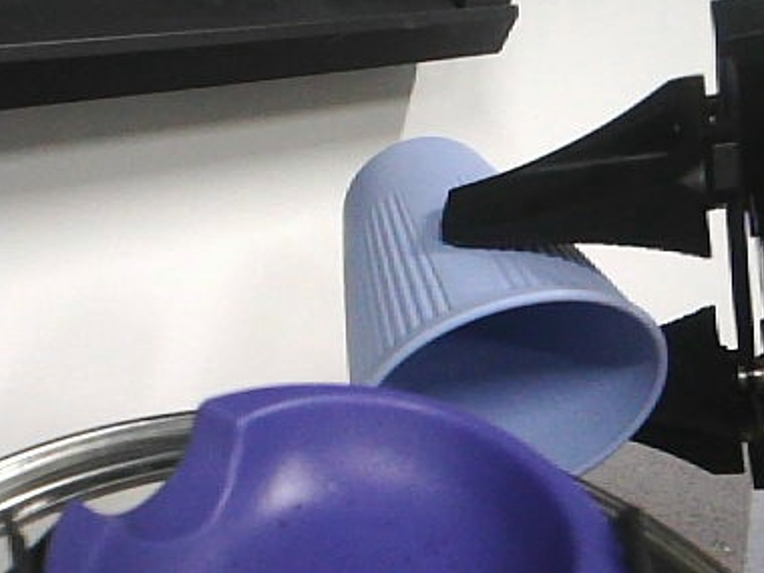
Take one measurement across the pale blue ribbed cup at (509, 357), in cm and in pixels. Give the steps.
Actual size ≈ 12.0 cm
Opposite edges: (346, 202), (610, 453)
Apparent size = √((610 − 346)² + (453 − 202)²) = 364 px
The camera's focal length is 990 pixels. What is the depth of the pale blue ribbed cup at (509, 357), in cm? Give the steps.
Distance from the camera = focal length × actual size / apparent size = 990 × 12.0 / 364 = 32.6 cm
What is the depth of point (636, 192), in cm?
25.1
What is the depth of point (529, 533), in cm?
11.1
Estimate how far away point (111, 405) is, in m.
0.48
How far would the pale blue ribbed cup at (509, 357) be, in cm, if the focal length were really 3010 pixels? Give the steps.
Distance from the camera = focal length × actual size / apparent size = 3010 × 12.0 / 364 = 99.2 cm
